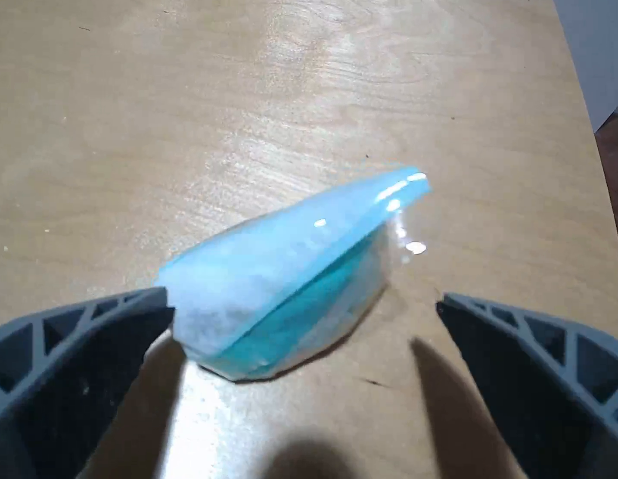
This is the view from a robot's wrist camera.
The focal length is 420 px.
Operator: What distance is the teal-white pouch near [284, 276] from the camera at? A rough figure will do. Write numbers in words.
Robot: Ten centimetres.
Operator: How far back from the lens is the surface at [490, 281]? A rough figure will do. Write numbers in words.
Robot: Eighteen centimetres.
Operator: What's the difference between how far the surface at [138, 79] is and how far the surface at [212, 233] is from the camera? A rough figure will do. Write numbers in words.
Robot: Four centimetres.
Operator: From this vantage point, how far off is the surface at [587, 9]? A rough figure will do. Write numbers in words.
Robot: One hundred thirteen centimetres.
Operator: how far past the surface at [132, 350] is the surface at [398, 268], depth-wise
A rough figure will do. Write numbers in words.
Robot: Eight centimetres.
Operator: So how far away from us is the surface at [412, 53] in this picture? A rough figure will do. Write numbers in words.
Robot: Twenty-six centimetres.
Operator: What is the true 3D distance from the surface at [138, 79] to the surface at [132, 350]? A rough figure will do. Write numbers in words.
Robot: Sixteen centimetres.
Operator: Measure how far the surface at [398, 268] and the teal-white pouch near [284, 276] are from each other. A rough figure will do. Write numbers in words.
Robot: Eight centimetres.
